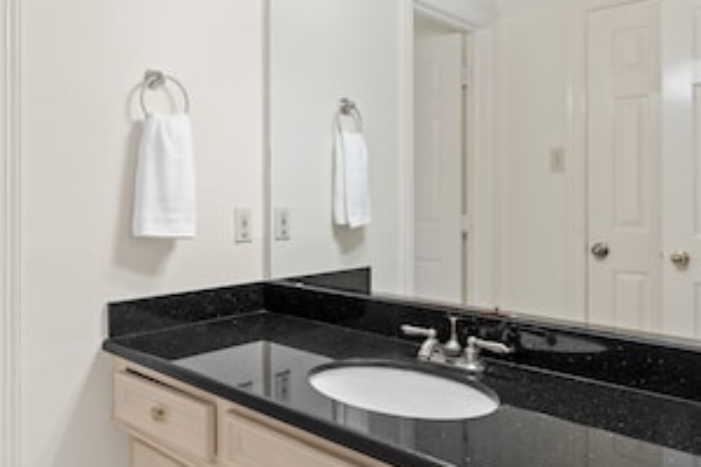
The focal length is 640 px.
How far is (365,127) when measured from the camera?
6.25ft

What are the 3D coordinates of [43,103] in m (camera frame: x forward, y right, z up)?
(1.49, -0.77, 0.32)

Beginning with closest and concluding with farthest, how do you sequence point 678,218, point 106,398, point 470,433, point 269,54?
point 470,433, point 678,218, point 106,398, point 269,54

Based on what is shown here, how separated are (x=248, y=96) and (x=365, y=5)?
45cm

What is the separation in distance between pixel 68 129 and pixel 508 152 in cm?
109

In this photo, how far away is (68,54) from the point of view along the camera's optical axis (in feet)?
5.01

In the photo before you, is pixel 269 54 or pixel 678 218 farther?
pixel 269 54

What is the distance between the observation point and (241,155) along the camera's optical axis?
78.0 inches

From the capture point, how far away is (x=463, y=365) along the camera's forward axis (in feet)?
4.95

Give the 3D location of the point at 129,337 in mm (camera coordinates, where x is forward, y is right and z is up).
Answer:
(1697, -605, -281)

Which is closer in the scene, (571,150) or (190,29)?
(571,150)

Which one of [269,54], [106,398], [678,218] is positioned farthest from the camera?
[269,54]

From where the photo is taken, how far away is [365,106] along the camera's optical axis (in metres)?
1.90

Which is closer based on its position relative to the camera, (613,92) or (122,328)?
(613,92)

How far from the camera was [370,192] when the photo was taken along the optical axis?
1.90m

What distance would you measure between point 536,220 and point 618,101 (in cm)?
31

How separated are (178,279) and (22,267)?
47 cm

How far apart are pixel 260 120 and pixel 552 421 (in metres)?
1.25

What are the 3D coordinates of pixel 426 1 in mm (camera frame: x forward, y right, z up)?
(1723, 193, 623)

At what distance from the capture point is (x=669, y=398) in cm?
136

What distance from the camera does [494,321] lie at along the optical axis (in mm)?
1580

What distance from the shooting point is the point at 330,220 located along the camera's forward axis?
1.98m

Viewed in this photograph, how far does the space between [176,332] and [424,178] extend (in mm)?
803
